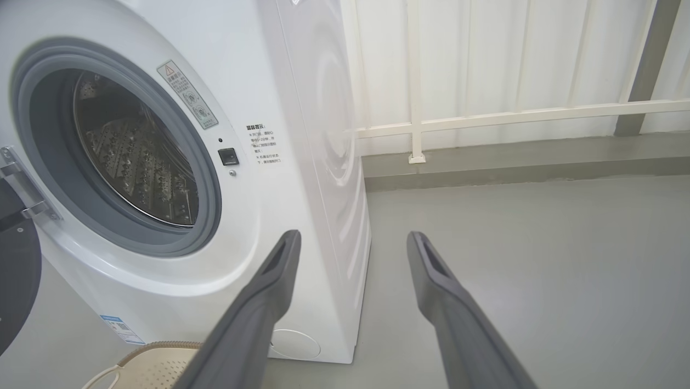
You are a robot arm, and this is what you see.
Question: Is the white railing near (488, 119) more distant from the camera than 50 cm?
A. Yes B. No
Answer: A. Yes

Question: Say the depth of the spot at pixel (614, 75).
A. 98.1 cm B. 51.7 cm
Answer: A. 98.1 cm

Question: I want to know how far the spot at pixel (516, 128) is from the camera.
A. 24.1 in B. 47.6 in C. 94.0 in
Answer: B. 47.6 in

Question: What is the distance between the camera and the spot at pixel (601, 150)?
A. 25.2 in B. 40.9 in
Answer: B. 40.9 in

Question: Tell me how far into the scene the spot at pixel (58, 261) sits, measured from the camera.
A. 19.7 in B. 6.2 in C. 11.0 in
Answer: A. 19.7 in

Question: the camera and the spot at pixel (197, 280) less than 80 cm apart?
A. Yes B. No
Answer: A. Yes

